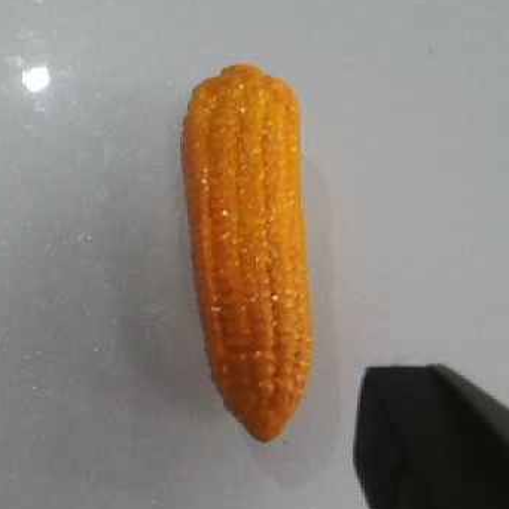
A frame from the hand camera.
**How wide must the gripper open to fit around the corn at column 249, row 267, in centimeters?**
4.1

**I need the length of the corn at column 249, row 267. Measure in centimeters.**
14.0

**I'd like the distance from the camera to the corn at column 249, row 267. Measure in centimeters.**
25.7

